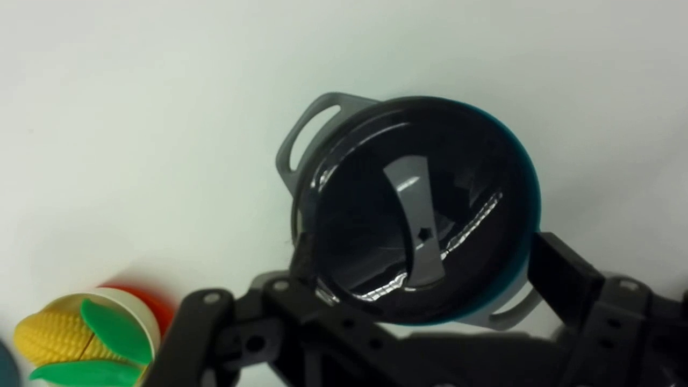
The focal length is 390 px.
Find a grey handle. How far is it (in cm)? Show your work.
Pixel: (352, 104)
Opposite edges: (280, 174), (351, 95)
Apparent size = sqrt((351 - 280)^2 + (174 - 95)^2) = 106 px
Physical size ≈ 4.8 cm
Depth = focal length * physical size / apparent size = 390 * 4.8 / 106 = 17.7 cm
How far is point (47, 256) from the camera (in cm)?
28.0
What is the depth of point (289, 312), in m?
0.103
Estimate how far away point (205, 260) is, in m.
0.281
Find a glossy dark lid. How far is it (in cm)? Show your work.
Pixel: (416, 140)
Opposite edges: (336, 296), (500, 124)
Apparent size = sqrt((500 - 336)^2 + (296 - 124)^2) = 238 px
Physical size ≈ 10.9 cm
Depth = focal length * physical size / apparent size = 390 * 10.9 / 238 = 17.9 cm
